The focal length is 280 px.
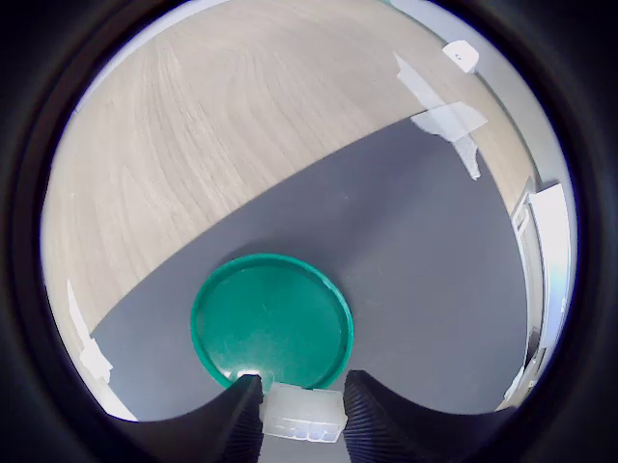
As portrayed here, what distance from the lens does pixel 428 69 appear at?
0.576 feet

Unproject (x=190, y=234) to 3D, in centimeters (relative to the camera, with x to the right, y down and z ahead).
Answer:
(-6.5, -0.2, 13.5)

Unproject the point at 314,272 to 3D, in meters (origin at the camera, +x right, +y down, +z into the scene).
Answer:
(0.001, 0.016, 0.135)

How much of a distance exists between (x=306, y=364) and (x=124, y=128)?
0.691 feet

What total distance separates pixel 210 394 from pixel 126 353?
0.231ft

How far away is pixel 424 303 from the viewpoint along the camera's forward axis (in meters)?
0.150

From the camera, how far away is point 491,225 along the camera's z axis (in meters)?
0.166

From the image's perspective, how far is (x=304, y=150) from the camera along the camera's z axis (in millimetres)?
148

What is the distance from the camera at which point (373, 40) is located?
0.556ft

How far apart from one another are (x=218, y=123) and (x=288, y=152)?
4.9 cm

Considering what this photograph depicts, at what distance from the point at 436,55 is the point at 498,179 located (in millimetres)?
160

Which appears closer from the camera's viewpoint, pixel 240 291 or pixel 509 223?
pixel 240 291

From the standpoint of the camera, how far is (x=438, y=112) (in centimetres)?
16.9

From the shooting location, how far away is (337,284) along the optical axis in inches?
5.66

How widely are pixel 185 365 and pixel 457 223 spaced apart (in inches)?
7.74

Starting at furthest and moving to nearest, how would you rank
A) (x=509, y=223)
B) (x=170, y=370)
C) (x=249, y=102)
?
(x=509, y=223) > (x=249, y=102) > (x=170, y=370)

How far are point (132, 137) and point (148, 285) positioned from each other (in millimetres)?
107

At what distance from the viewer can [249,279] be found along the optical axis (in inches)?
5.31

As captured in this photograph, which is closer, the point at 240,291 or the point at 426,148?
the point at 240,291

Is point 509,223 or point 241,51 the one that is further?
point 509,223

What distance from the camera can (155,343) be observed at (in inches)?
4.91

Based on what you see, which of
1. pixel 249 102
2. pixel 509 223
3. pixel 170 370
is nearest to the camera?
pixel 170 370

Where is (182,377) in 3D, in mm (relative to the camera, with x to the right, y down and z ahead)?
(-80, 86, 125)
